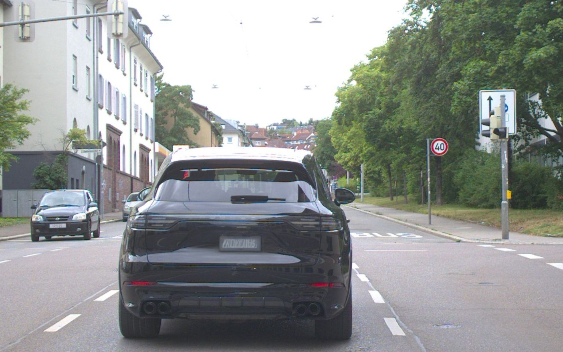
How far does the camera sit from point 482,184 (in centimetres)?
6754

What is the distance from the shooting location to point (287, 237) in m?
10.7

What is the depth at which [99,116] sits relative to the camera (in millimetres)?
70856

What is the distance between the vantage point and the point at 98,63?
2798 inches

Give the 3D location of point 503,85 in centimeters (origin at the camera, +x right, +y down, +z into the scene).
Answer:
(644, -259, 3969)

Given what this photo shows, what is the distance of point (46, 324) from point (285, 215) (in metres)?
3.49

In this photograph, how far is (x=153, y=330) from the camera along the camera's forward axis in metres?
11.3

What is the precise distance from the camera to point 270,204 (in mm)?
10909

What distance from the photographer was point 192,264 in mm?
10811

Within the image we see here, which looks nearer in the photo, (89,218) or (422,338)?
(422,338)

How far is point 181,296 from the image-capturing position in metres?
10.7

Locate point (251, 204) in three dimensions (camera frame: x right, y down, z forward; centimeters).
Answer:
(-24, 22, 1081)

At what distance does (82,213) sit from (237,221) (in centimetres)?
2842

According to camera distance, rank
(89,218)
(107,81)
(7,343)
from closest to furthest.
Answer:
1. (7,343)
2. (89,218)
3. (107,81)

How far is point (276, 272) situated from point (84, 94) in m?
57.1

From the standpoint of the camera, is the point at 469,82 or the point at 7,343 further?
the point at 469,82

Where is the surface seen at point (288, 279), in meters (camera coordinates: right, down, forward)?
(0.06, 0.81, 10.78)

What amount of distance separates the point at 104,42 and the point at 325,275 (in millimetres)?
63746

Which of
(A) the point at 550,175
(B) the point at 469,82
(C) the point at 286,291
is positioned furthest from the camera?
(A) the point at 550,175

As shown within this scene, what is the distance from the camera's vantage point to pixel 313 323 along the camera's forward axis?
11084mm

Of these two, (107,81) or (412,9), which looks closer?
(412,9)

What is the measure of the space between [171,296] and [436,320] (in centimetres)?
390

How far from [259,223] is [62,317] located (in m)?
3.87
